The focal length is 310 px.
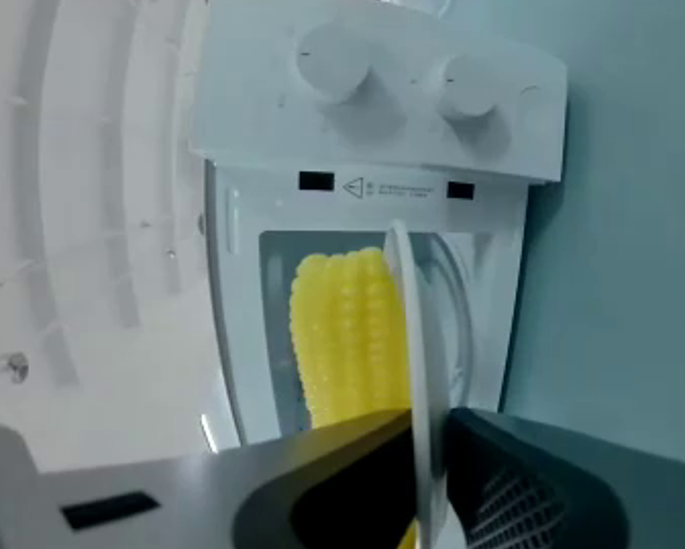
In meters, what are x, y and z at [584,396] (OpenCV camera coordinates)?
(0.179, 0.100, 0.179)

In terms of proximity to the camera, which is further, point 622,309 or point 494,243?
point 494,243

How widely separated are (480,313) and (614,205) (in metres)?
0.15

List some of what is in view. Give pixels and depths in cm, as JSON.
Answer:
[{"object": "corn", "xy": [337, 337], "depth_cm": 11.2}, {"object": "plate", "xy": [420, 358], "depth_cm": 9.4}]

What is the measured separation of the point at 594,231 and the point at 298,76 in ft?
0.70

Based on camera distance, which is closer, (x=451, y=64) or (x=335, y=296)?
(x=335, y=296)

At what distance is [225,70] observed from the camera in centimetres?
14.7

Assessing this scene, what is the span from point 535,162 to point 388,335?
171mm

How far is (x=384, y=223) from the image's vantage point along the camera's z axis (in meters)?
0.21

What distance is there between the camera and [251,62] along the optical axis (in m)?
0.15

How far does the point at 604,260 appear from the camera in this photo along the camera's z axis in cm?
15.9

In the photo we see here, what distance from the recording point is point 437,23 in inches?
5.75

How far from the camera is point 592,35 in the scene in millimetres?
141

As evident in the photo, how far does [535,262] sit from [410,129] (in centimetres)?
16.3

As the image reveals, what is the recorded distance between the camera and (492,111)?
0.17 meters

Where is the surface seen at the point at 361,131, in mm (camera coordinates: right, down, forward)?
(8, -81, 167)

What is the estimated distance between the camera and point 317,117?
0.16 metres
